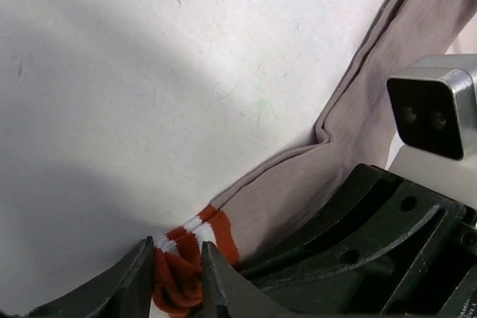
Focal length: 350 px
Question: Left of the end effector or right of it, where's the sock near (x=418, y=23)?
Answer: Right

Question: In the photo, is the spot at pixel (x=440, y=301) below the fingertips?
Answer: Yes

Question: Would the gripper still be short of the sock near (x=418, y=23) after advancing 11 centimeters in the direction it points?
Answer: Yes

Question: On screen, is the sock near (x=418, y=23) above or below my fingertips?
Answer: Above

